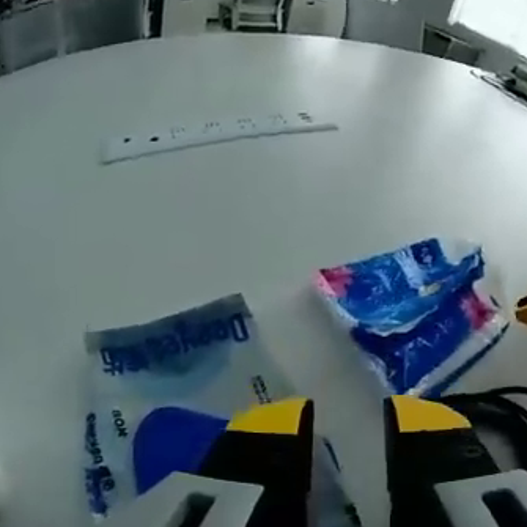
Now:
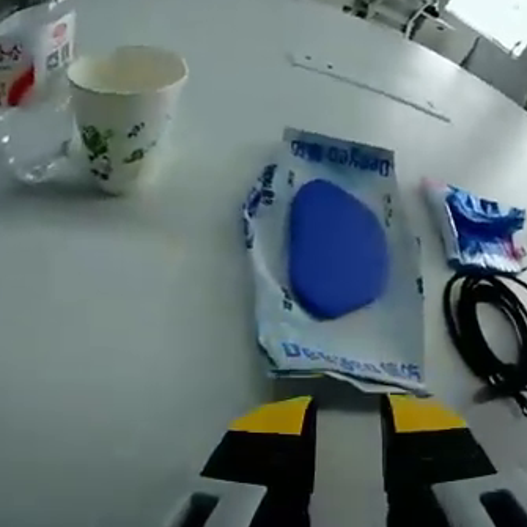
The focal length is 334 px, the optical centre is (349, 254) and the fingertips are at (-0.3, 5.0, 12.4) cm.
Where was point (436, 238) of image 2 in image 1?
[359, 381]
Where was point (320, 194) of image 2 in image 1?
[160, 441]
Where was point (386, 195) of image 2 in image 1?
[255, 378]
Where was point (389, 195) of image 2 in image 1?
[259, 376]
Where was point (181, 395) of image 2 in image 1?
out of view
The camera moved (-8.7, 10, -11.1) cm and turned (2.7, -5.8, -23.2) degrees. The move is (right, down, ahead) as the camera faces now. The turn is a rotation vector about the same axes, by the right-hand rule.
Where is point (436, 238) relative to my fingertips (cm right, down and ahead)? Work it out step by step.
In image 1: (359, 381)
Lens distortion: small
With the camera's turn undone = (359, 381) rotated by (-2.7, 5.8, 23.2) degrees = (337, 399)
Disparity in y = 399 − 238 = 161 px
Pixels from centre = 399 − 254 = 145 px
Depth = (focal length × move down − pixels from centre × move ahead) / disparity = (334 × 10 − 145 × (-11.1)) / 161 = (3340 − (-1609.5)) / 161 = 4949.5 / 161 = 30.7 cm
Right of the camera ≈ 8.2 cm
Down from the camera ≈ -1.5 cm
From the fingertips = (right, down, depth) − fingertips = (8.2, -1.5, 30.7) − (-0.3, 5.0, 12.4) = (8.5, -6.5, 18.3) cm
Between the fingers? no
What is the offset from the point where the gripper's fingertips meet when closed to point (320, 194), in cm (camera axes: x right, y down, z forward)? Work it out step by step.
In image 1: (160, 441)
Lens distortion: too large to triangulate
Depth ≈ 24.1 cm
Right of the camera = (x − centre x) × depth / focal length = (320 − 349) × 24.1 / 334 = -2.1 cm
Down from the camera = (y − centre y) × depth / focal length = (194 − 254) × 24.1 / 334 = -4.3 cm
From the fingertips = (right, down, depth) − fingertips = (-2.1, -4.3, 24.1) − (-0.3, 5.0, 12.4) = (-1.8, -9.3, 11.7) cm
Between the fingers? no
